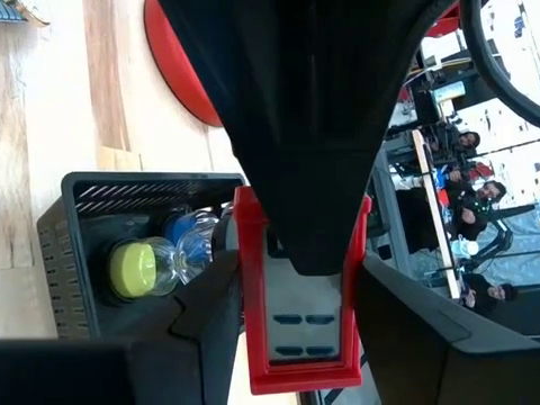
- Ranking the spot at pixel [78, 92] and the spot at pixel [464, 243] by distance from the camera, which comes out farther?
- the spot at pixel [464, 243]
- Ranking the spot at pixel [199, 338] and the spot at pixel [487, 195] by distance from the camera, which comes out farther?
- the spot at pixel [487, 195]
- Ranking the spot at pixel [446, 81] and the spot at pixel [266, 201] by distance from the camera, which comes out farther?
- the spot at pixel [446, 81]
